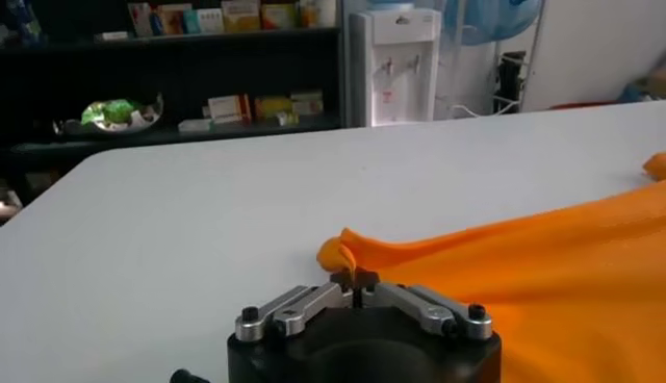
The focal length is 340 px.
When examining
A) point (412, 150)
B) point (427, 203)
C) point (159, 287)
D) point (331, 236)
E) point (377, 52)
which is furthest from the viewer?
point (377, 52)

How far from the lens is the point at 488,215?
279 mm

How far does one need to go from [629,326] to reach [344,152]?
11.37 inches

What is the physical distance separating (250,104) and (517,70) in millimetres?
1279

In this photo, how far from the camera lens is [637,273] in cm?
24.0

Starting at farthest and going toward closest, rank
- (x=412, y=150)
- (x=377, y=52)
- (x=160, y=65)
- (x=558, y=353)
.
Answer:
(x=160, y=65)
(x=377, y=52)
(x=412, y=150)
(x=558, y=353)

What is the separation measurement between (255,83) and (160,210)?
1423mm

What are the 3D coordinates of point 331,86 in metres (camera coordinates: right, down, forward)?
(-0.022, -0.521, 1.655)

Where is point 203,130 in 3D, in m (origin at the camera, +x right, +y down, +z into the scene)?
(-0.576, -0.278, 1.481)

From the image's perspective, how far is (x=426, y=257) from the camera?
25.6cm

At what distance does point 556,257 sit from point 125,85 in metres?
1.811

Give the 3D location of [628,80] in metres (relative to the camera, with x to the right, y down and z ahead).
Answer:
(1.648, -0.643, 1.910)

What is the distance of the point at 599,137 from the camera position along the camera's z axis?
0.399m

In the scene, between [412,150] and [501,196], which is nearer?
[501,196]

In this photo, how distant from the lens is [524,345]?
0.690 feet

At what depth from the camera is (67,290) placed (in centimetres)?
23.1

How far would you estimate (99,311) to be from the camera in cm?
21.4

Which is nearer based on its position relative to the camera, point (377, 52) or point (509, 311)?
point (509, 311)

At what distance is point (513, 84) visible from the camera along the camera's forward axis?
164.9 cm

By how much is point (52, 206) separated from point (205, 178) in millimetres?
145

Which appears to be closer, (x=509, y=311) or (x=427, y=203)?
(x=509, y=311)

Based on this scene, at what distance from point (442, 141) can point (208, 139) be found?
1.268m

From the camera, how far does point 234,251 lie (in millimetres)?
259
